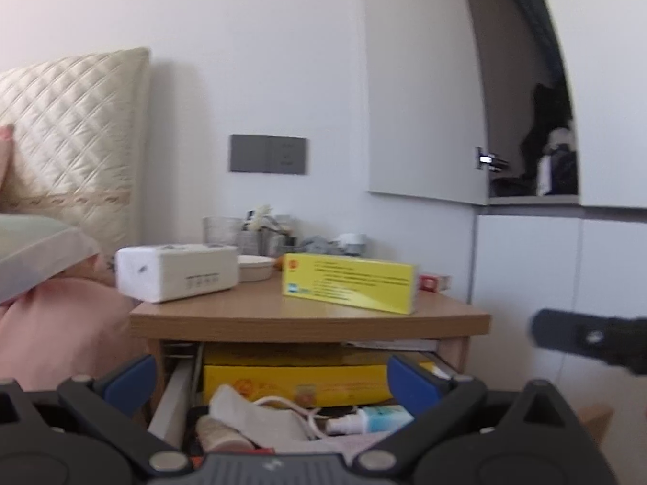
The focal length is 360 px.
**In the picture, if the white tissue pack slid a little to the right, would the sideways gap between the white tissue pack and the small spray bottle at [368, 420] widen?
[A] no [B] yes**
[A]

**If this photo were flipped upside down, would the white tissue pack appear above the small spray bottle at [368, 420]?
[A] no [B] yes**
[A]

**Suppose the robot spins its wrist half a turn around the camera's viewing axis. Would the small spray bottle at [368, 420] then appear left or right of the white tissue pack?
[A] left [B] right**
[A]

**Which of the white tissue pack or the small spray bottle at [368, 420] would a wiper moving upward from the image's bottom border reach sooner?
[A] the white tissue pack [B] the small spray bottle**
[B]

